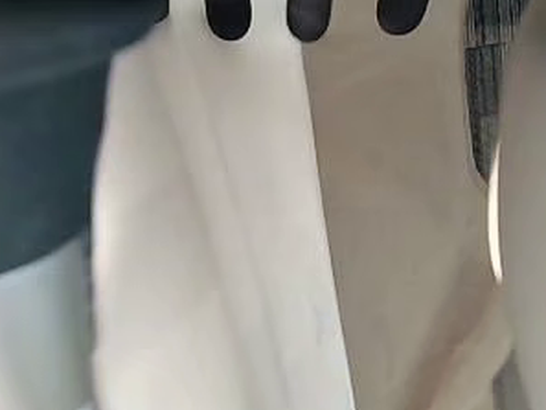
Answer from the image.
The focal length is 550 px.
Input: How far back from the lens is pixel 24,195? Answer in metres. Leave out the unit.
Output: 0.077
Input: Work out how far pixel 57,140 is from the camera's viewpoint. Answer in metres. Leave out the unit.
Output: 0.076
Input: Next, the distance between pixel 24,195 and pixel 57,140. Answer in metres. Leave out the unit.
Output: 0.009
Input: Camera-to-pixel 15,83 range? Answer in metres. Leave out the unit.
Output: 0.066
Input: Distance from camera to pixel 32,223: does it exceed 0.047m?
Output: Yes.
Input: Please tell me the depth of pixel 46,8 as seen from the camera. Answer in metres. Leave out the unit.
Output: 0.063
